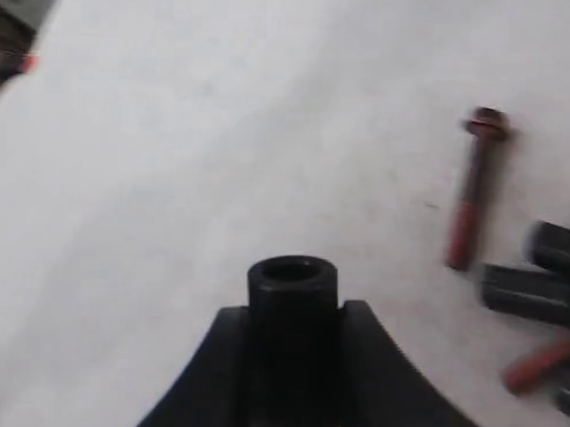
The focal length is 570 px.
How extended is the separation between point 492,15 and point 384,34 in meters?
0.055

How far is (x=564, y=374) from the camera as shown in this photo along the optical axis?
192mm

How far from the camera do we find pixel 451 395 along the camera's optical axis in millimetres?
215

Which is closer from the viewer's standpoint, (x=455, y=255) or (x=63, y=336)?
(x=455, y=255)

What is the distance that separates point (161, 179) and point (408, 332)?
0.182 meters

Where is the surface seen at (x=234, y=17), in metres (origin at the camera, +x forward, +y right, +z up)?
(0.362, -0.033, 0.127)

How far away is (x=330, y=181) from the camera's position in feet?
0.914

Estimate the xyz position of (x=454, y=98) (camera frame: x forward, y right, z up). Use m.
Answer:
(0.258, 0.078, 0.053)

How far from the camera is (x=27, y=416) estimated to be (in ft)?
1.094

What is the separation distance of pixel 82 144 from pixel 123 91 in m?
0.047

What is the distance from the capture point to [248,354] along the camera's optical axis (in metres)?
0.113

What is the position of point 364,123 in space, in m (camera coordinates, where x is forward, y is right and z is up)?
(0.280, 0.040, 0.045)

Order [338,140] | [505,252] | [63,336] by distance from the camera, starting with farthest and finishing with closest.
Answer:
[63,336]
[338,140]
[505,252]

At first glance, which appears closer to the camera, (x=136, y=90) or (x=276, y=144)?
(x=276, y=144)

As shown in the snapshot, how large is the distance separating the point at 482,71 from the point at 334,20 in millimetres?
97

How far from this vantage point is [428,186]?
24.9 centimetres

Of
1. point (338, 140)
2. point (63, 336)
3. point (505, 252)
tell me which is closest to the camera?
point (505, 252)

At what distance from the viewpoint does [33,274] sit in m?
0.379

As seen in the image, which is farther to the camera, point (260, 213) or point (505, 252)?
point (260, 213)

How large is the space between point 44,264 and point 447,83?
10.86 inches

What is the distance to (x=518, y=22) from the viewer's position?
25.5cm

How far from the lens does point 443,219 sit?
24.1cm

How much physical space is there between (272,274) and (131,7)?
37.4 centimetres
